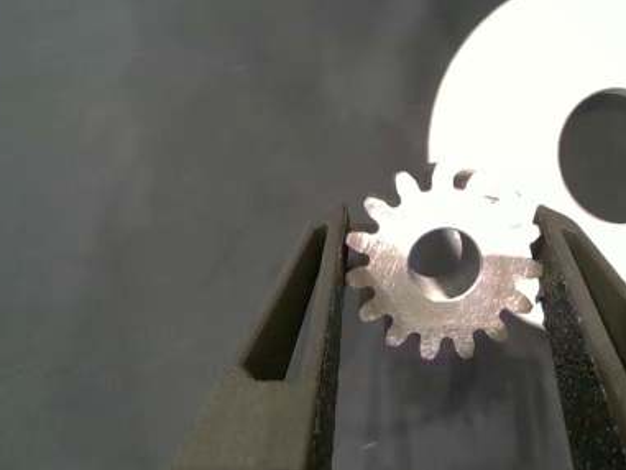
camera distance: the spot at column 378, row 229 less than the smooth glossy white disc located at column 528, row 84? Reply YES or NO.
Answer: YES
